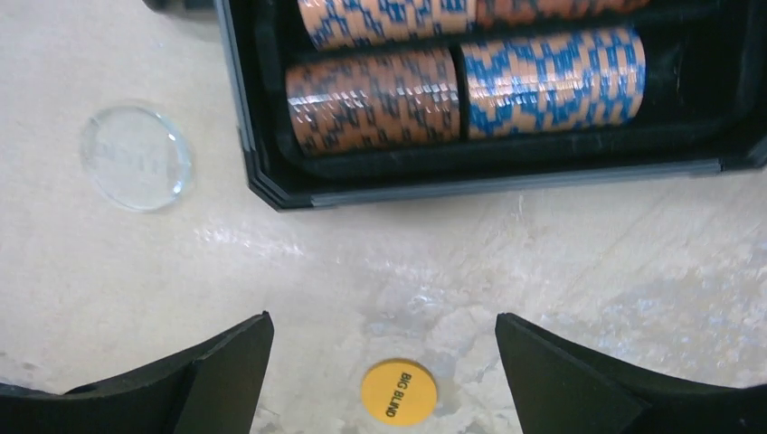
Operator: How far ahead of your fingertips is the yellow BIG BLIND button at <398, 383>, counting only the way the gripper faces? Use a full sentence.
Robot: The forward offset of the yellow BIG BLIND button at <398, 383> from the gripper's fingertips along the gripper's axis is 2.9 cm.
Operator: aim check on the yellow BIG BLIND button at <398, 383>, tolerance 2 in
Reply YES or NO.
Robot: NO
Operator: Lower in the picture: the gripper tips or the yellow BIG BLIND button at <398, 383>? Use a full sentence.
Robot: In the picture, the yellow BIG BLIND button at <398, 383> appears lower than the gripper tips.
